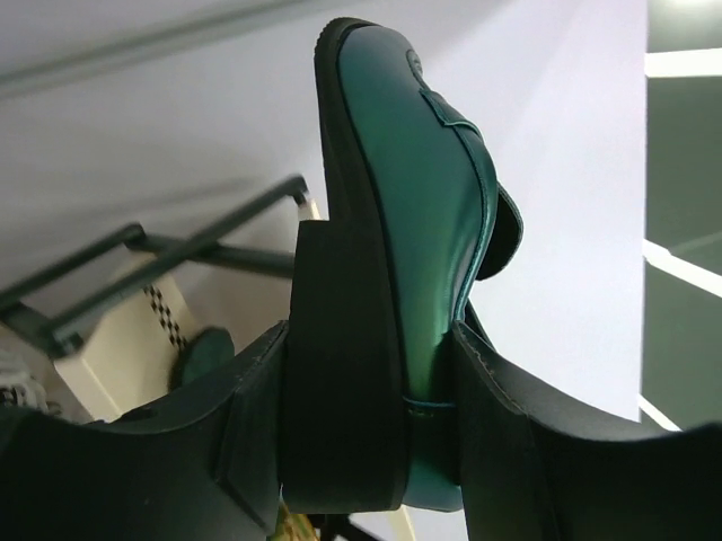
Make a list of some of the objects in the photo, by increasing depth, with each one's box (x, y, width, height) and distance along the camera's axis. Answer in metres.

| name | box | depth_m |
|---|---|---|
| dark green shoe | [282, 19, 239, 494] | 0.145 |
| dark metal rack | [0, 175, 308, 183] | 0.333 |
| dark green shoe | [169, 327, 66, 64] | 0.547 |

